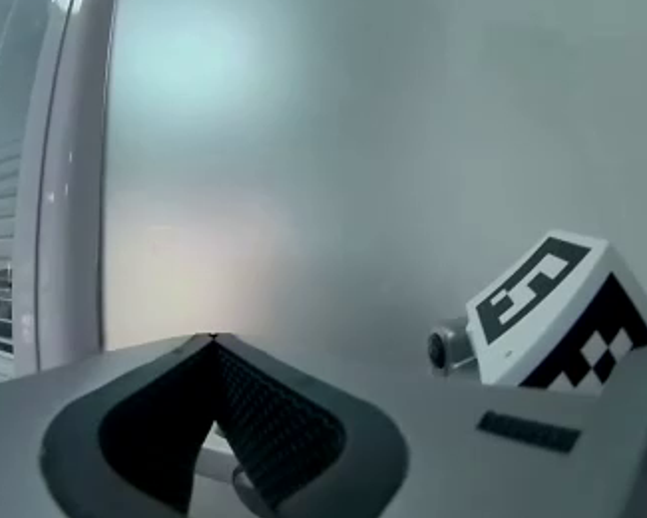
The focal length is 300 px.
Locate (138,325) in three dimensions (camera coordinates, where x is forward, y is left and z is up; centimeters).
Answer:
(22.1, 14.8, -6.3)

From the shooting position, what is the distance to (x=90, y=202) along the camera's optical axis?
0.658ft

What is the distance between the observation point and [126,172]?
220 millimetres

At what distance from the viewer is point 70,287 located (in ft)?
0.605

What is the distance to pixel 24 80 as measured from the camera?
0.191 m

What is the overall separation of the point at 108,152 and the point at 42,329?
0.174 meters

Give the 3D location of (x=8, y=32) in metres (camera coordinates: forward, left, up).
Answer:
(0.192, 0.439, 0.323)

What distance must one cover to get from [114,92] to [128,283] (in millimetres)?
197

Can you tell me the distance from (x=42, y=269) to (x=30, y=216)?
2.02 inches

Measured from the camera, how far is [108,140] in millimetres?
218

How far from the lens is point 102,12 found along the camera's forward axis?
194mm

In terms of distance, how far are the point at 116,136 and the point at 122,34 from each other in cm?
13.2

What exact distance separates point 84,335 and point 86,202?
0.115 m

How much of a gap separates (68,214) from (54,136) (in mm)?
77

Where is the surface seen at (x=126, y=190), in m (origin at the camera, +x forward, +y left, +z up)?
(0.221, 0.171, 0.056)

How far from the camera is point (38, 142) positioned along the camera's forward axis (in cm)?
17.1

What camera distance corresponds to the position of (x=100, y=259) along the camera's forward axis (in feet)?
0.714

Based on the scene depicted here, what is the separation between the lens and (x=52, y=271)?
0.176 m
